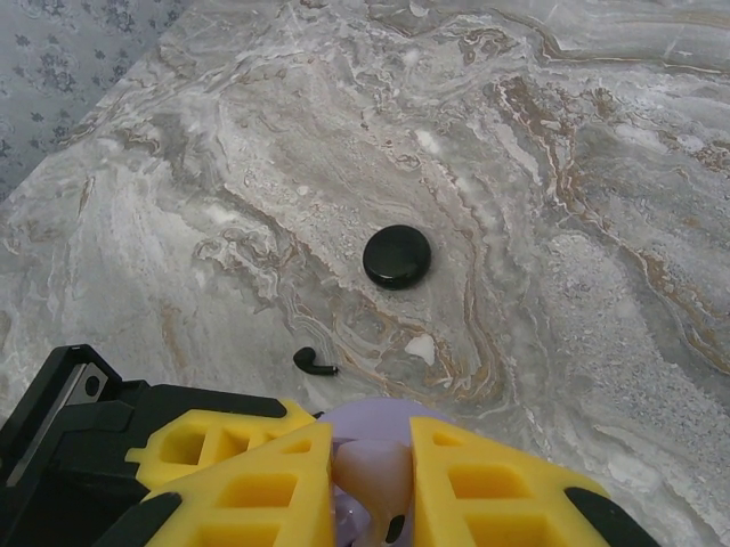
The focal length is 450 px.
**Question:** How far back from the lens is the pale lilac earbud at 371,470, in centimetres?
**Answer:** It's 8.3 cm away.

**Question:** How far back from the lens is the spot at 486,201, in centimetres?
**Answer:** It's 33.2 cm away.

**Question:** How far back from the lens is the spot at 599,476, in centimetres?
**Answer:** It's 23.6 cm away.

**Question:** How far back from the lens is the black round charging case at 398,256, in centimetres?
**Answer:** It's 31.0 cm away.

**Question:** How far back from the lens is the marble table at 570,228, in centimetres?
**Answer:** It's 30.3 cm away.

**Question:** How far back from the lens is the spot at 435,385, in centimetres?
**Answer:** It's 28.2 cm away.

